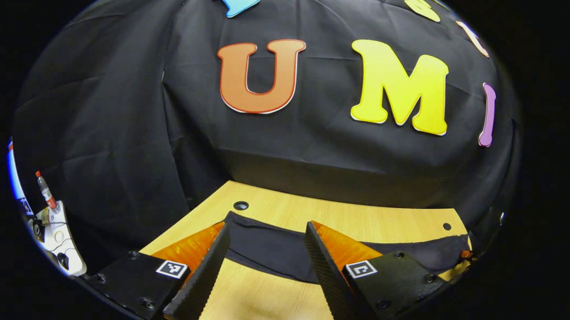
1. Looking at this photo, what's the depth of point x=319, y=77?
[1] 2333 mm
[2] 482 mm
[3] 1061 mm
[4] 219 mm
2
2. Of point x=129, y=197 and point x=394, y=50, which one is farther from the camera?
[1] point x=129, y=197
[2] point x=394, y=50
1
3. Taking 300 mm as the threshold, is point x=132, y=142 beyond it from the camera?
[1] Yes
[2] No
1
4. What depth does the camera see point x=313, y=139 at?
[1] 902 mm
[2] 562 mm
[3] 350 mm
2
